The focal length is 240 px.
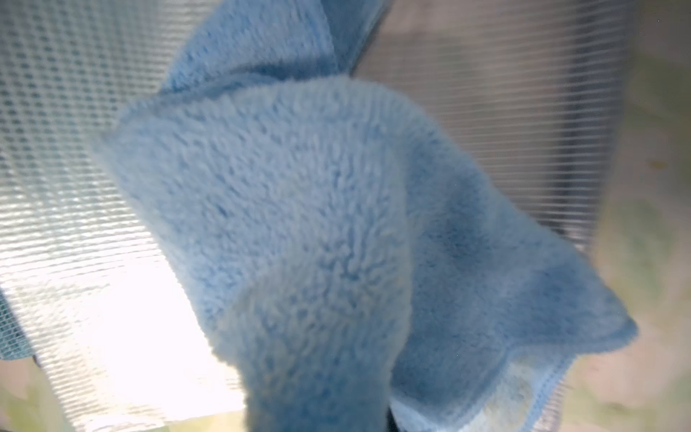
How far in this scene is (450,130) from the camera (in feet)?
0.316

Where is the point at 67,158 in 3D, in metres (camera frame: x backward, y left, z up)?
(-0.106, 0.123, 0.025)

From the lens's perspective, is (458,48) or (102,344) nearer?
(458,48)

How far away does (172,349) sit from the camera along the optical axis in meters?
0.127

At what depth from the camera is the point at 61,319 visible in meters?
0.128

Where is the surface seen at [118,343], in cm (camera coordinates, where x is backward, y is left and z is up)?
(-12.9, 12.2, -6.2)

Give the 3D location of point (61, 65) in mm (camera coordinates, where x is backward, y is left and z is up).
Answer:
(-100, 117, 59)

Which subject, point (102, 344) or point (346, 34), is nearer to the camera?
point (346, 34)

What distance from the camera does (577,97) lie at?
0.293 feet

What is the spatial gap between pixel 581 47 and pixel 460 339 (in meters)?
0.110

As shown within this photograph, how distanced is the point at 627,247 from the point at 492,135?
0.075 meters

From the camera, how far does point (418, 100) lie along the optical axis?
94 mm

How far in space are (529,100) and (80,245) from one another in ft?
0.668

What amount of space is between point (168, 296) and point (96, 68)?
9.6cm

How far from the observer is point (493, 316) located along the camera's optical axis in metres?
0.100

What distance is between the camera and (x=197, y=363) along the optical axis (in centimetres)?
12.8

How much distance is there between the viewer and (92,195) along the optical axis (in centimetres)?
10.8

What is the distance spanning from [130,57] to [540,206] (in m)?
0.177

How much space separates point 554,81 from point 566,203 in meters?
0.045

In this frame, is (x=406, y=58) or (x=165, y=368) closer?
(x=406, y=58)

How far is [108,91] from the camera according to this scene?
0.327ft
